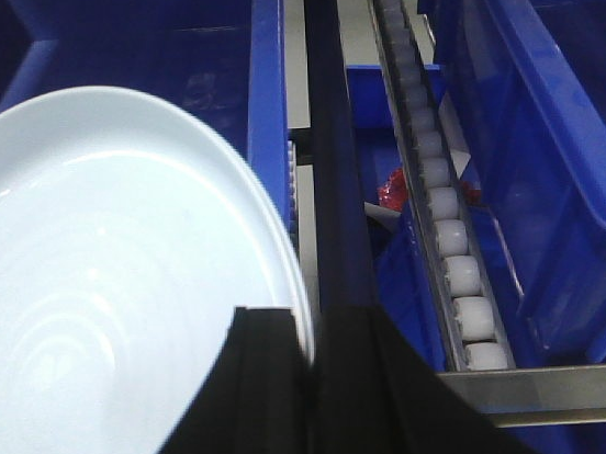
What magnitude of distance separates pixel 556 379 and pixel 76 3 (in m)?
0.614

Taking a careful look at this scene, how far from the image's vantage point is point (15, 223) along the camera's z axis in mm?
172

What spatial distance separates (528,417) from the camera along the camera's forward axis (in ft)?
1.375

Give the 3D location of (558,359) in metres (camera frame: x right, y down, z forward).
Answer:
(0.167, 0.086, 0.363)

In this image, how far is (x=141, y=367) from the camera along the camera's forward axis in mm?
151

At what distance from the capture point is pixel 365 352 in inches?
3.90

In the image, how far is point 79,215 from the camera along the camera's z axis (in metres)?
0.166

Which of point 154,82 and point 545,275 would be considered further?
point 154,82

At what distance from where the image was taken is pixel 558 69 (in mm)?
284

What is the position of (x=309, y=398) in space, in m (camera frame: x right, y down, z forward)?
(0.001, 0.030, 0.096)

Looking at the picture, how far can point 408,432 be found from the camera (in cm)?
7.6

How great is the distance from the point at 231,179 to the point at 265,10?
0.218 m

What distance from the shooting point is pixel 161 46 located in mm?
633

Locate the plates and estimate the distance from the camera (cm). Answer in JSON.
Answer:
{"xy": [97, 294], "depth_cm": 15.8}

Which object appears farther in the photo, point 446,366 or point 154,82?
point 154,82

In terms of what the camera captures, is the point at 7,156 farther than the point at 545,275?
No

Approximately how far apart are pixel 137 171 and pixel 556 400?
13.60 inches

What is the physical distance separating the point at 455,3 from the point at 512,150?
20.0 centimetres
